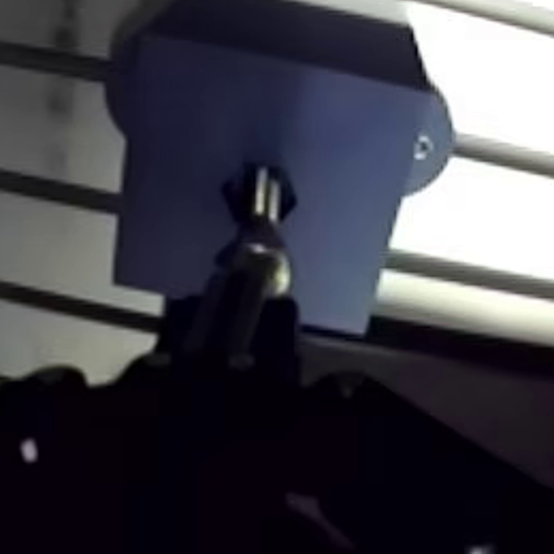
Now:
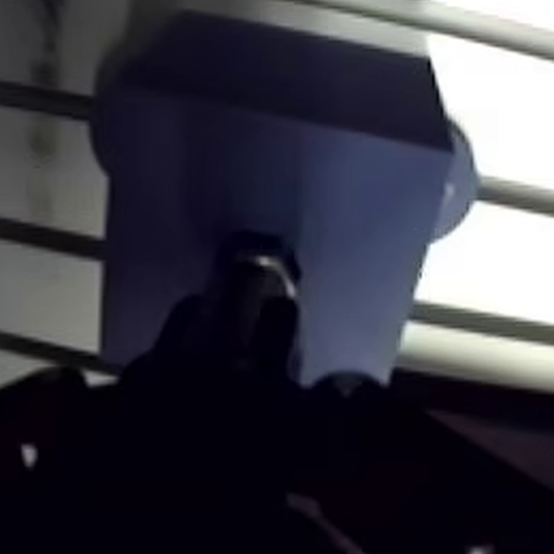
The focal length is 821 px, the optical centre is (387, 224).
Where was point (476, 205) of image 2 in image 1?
[452, 160]
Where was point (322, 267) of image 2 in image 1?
[313, 196]
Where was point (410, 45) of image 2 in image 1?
[392, 14]
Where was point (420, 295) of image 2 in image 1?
[395, 244]
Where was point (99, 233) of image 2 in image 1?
[114, 189]
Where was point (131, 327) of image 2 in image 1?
[140, 254]
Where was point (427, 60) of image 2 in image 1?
[408, 28]
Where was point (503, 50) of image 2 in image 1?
[477, 18]
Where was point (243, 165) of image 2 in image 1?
[246, 102]
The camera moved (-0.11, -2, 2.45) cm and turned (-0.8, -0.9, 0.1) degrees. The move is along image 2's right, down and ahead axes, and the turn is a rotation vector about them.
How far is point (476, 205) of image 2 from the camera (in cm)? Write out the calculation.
Match in image 1: (452, 160)
Lens distortion: small
With the camera's turn undone = (452, 160) rotated by (0.8, 0.9, -0.1) degrees = (465, 148)
Shift in y = 148 − 205 = -57 px
Pixels from centre = 148 − 224 = -76 px
Depth = (focal length × move down − pixels from centre × move ahead) / shift = (821 × (-2) − (-76) × 2.45) / (-57) = (-1642 − (-186.2)) / (-57) = -1455.8 / (-57) = 25.5 cm
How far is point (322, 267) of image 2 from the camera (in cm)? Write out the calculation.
Match in image 1: (313, 196)
Lens distortion: small
With the camera's turn undone = (313, 196) rotated by (0.8, 0.9, -0.1) degrees = (326, 185)
Shift in y = 185 − 267 = -82 px
Pixels from centre = 185 − 224 = -39 px
Depth = (focal length × move down − pixels from centre × move ahead) / shift = (821 × (-2) − (-39) × 2.45) / (-82) = (-1642 − (-95.55)) / (-82) = -1546.45 / (-82) = 18.9 cm
